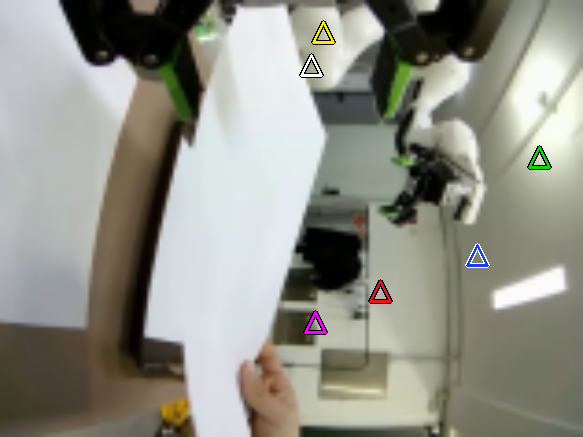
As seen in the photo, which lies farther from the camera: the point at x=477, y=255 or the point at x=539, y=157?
The point at x=477, y=255
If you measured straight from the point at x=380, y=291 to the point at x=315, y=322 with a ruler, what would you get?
0.91 m
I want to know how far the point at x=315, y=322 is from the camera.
3.90 m
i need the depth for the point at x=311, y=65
0.77 m
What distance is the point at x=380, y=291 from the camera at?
3.98 m
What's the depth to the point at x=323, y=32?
0.70 m
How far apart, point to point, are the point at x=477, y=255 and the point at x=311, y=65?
3.24 m
